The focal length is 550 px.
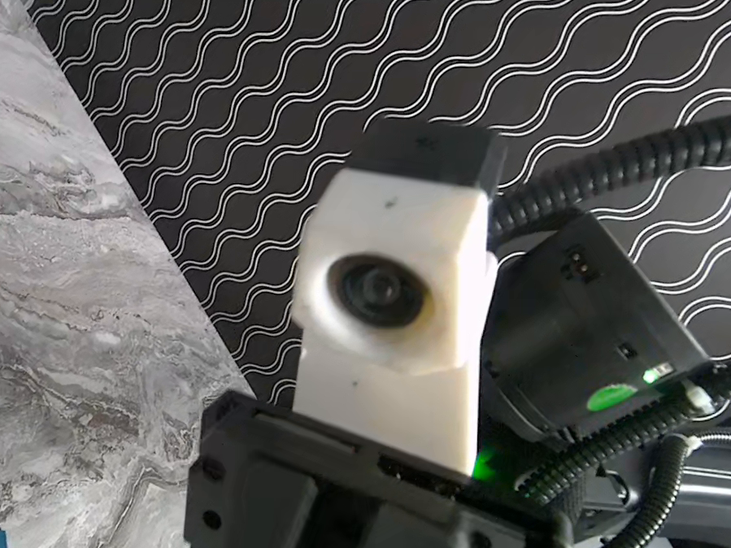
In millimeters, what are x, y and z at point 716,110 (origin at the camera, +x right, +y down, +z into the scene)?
(290, -131, 596)

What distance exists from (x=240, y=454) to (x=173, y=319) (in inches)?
20.14

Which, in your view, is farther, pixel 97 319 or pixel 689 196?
pixel 689 196

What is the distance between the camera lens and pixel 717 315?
631 mm

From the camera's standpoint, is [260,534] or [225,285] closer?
[260,534]

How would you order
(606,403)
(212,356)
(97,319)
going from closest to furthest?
(606,403) → (97,319) → (212,356)

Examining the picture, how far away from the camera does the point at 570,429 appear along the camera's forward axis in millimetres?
210

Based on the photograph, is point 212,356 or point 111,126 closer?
point 212,356

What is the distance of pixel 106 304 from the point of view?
1.697 ft

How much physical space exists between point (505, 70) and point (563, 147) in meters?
0.092

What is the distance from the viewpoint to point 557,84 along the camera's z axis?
617 mm

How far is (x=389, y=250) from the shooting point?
0.108 m

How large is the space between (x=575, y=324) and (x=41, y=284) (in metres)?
0.436

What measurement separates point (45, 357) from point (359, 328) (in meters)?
0.398

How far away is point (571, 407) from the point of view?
0.202 m

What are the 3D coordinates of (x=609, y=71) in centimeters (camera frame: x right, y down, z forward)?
(21.2, -17.4, 60.6)

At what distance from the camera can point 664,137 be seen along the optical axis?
151mm

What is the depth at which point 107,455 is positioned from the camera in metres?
0.422

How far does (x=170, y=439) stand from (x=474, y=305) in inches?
18.52

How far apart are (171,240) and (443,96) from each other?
384 millimetres

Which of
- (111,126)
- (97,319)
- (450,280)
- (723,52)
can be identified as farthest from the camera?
(111,126)

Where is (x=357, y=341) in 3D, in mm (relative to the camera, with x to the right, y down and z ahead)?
(-3, 14, 123)

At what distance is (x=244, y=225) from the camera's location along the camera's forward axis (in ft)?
2.336
